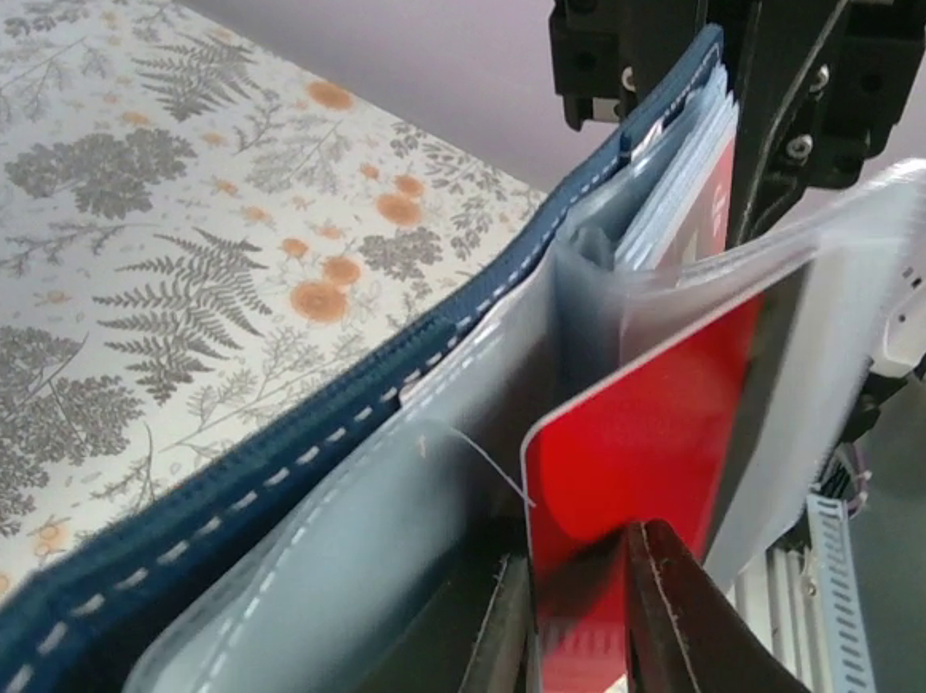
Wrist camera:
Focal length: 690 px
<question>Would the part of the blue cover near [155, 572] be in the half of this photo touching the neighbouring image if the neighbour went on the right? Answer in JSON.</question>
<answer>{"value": "no"}</answer>
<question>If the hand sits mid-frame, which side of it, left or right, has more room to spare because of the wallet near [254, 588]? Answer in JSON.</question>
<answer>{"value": "right"}</answer>
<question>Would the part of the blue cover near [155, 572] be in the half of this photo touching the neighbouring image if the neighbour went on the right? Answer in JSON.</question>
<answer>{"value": "no"}</answer>
